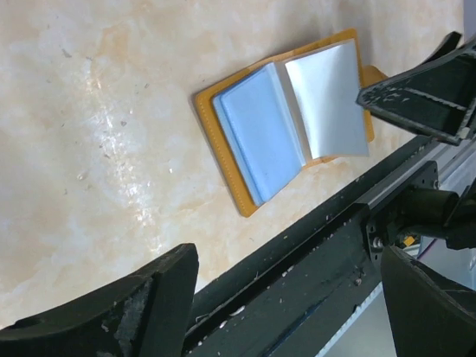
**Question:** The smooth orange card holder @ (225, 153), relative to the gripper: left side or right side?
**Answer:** The smooth orange card holder @ (225, 153)? left.

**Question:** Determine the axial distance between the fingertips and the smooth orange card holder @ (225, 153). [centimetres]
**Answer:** 13.0 cm from the fingertips.

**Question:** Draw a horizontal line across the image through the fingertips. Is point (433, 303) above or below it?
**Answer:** Point (433, 303) appears below the fingertips in the image.

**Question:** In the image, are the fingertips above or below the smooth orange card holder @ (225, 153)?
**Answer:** In the image, the fingertips are below the smooth orange card holder @ (225, 153).

